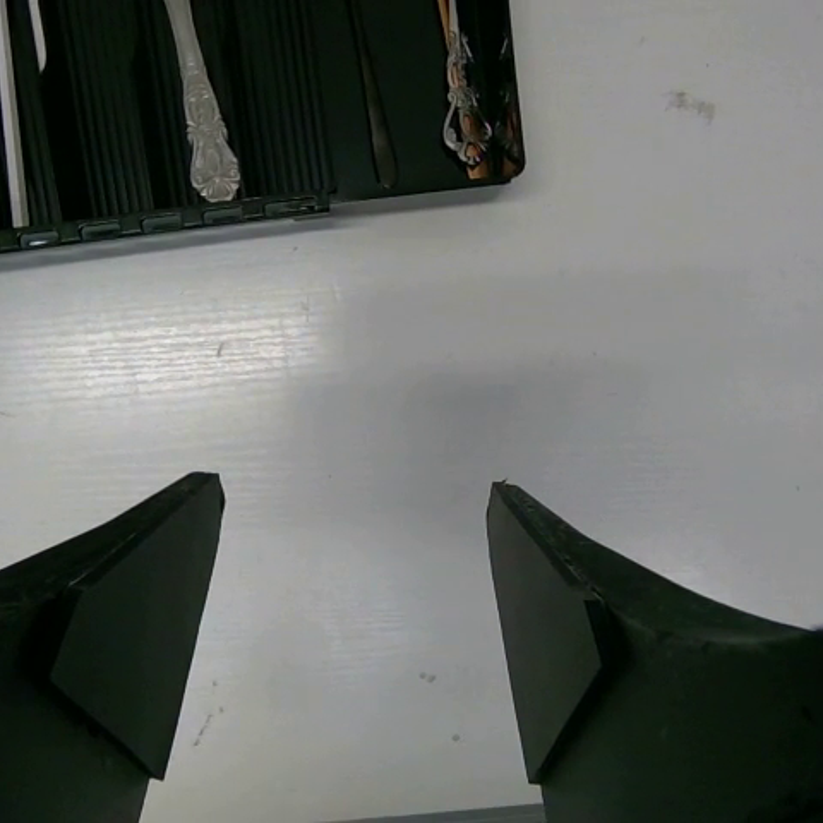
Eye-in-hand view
1. If someone blew on the thin pale stick at pixel (7, 105) from the side facing away from the middle of the photo, which way would it drift in the image, right or left?
Right.
2. If the arm is centered on the silver utensil handle at pixel (203, 131) and needs to be centered on the thin pale stick at pixel (7, 105), does it move right or left in the camera view?
Left.
